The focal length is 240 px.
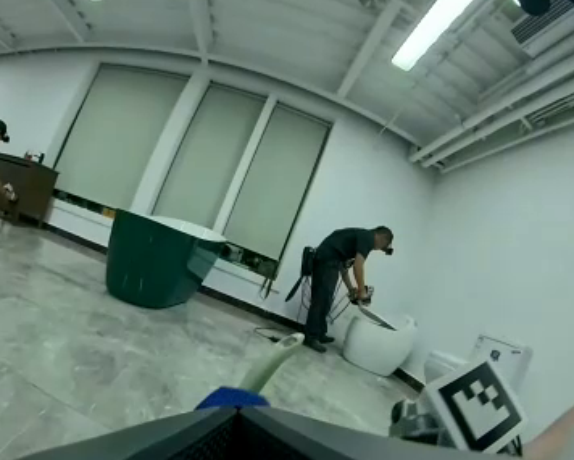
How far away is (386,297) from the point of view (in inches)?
113.72

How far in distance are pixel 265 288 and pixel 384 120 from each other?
2.568 m

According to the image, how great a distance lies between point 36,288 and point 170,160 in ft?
7.491

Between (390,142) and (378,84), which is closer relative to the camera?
(378,84)

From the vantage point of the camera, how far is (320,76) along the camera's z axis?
2.934 metres

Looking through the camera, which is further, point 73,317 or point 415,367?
point 415,367

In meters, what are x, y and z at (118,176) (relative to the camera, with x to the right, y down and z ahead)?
(-2.071, -0.781, 2.689)

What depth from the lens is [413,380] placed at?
2030 millimetres

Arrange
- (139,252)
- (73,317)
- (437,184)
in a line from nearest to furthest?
(73,317) → (139,252) → (437,184)

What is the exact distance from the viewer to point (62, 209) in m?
2.346

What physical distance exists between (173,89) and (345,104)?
2197 mm

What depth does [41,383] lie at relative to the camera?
1.068ft

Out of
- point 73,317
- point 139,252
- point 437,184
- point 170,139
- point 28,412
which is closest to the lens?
point 28,412

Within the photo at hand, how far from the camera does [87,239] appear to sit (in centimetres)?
235.0

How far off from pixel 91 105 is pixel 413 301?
493.3 centimetres

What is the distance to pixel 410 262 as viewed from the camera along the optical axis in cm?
301.6

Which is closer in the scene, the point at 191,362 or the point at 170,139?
the point at 191,362

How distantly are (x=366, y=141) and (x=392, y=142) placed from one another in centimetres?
38.5

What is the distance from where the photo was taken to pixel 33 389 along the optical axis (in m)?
0.292

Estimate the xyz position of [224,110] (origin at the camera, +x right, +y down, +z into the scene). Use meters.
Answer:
(-0.738, -1.565, 3.062)

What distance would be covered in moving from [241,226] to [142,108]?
2.097 metres

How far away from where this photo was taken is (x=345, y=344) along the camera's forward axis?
2.177m

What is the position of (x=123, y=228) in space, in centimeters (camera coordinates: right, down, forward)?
(-88.7, -4.7, 116.8)
